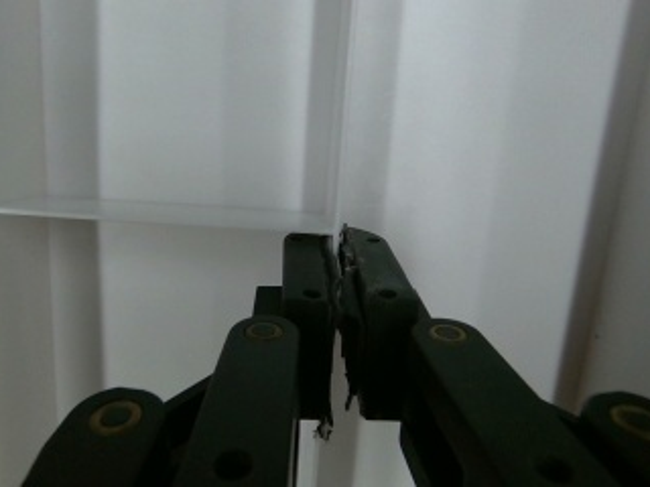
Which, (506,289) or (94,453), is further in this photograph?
(506,289)

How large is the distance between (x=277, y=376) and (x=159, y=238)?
0.397ft

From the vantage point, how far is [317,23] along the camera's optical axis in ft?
0.506

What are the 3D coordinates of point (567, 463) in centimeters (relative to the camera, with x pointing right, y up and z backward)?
(2.7, -2.5, -5.2)

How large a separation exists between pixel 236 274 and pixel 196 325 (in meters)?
0.027

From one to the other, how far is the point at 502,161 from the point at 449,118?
1.00 inches

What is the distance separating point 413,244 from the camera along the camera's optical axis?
0.172 metres

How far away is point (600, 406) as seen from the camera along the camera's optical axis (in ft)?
0.207

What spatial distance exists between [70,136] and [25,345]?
0.266 ft

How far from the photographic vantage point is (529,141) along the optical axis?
167 millimetres

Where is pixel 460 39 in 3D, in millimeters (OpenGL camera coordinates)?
(48, 72, -159)

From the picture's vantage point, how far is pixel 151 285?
171 millimetres

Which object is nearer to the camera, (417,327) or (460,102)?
(417,327)

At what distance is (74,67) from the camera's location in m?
0.157

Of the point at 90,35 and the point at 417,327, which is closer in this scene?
the point at 417,327

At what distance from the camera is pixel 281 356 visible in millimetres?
68

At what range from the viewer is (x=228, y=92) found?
0.528 ft
